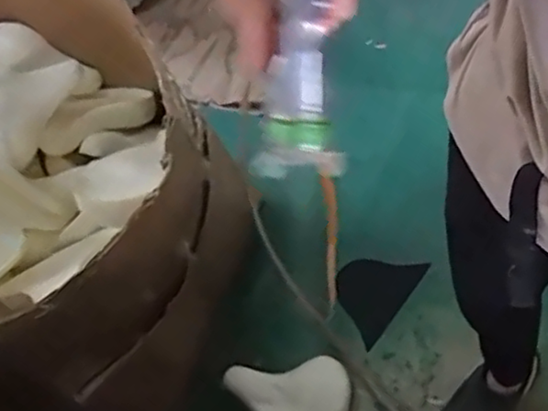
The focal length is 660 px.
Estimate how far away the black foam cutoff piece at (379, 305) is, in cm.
142.9
